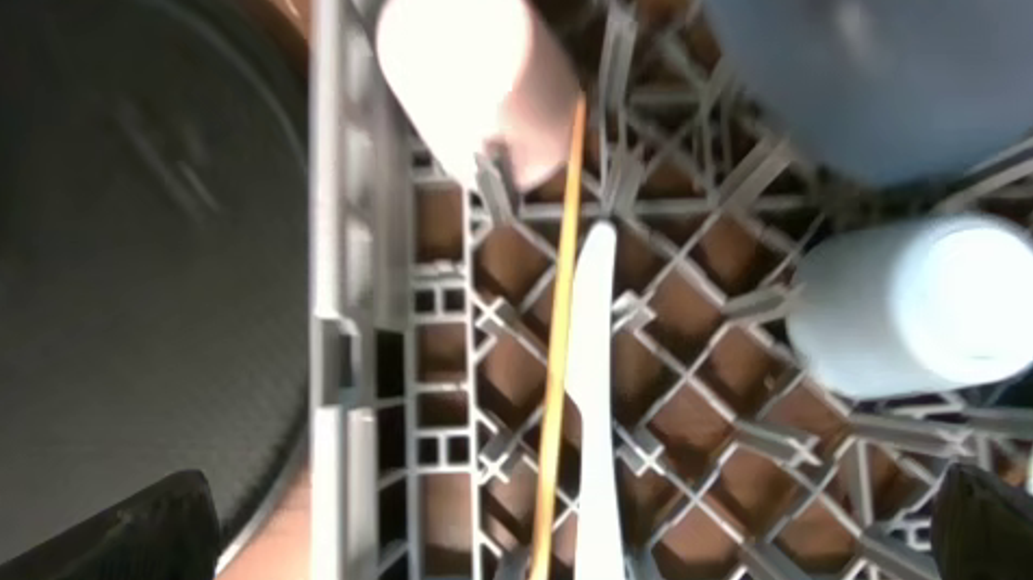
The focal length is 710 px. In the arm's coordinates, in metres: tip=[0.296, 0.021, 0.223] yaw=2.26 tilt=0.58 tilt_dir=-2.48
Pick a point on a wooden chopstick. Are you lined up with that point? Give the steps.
Wooden chopstick: pixel (550, 439)
Going straight down, the gripper lands at: (568, 425)
Gap right in the picture: about -0.008 m
Gap up in the picture: about -0.003 m
Picture right, in the arm's axes = (cos(yaw), sin(yaw)) = (cos(2.26), sin(2.26)) = (-0.636, 0.772)
Picture up, in the arm's axes = (-sin(yaw), cos(yaw)) = (-0.772, -0.636)
Move = gap right * picture right + gap up * picture up = -0.008 * (-0.636, 0.772) + (-0.003) * (-0.772, -0.636) = (0.007, -0.004) m
Goal = tip + move = (0.296, 0.021) + (0.007, -0.004) = (0.303, 0.017) m
Length of the move = sqrt(0.007^2 + (-0.004)^2) = 0.008 m
Lined up (within 0.02 m)? 0.008 < 0.02, so yes
